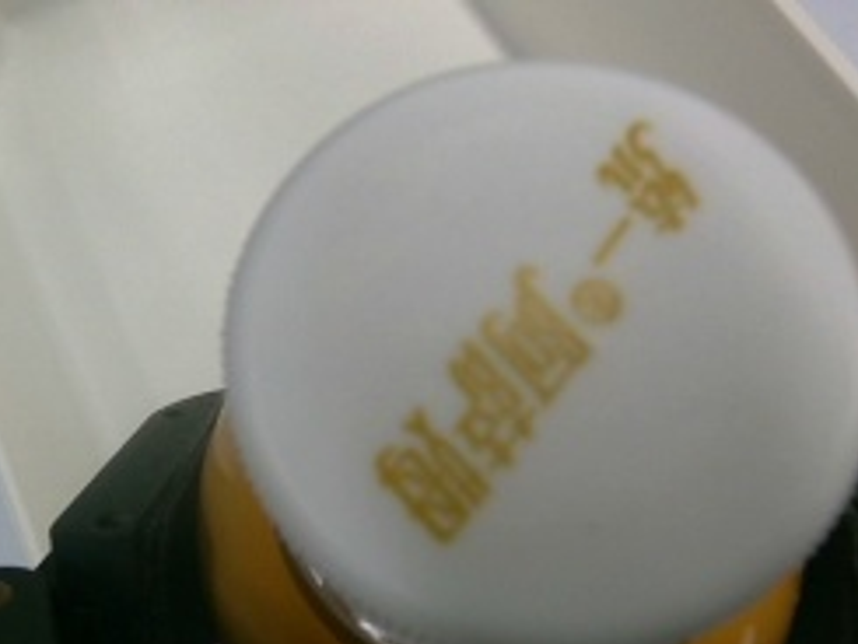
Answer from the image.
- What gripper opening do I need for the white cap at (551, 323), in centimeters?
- It measures about 3.9 centimeters.
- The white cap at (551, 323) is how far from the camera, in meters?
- Estimated at 0.046 meters.
